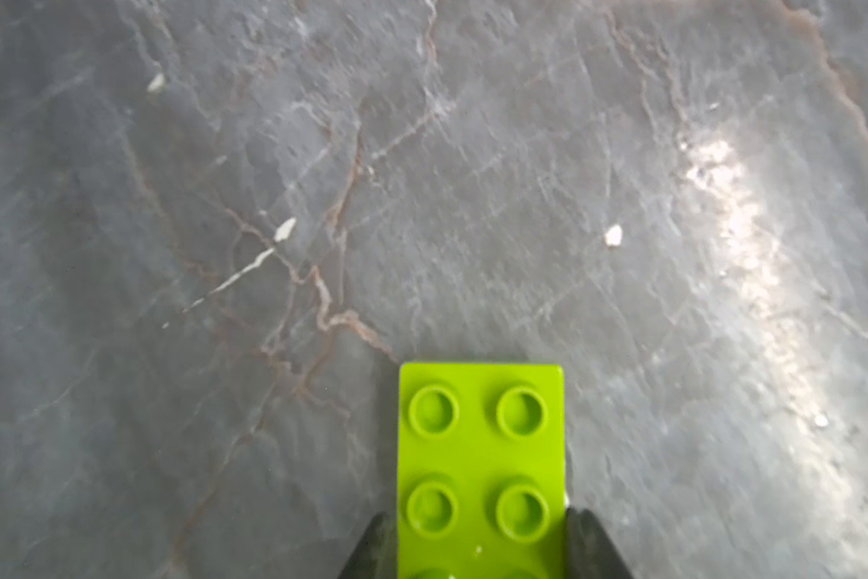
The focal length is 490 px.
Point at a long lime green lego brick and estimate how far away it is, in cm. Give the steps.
Position in the image: (482, 447)
Endpoints: (398, 525), (564, 525)
Span in the image = 564 - 398 = 166 px
Real span ≈ 3.0 cm
Distance from the camera = focal length · real span / span in the image = 490 · 3.0 / 166 = 8.9 cm
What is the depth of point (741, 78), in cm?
11.1
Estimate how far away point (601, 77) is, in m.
0.113
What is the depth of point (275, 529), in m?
0.113
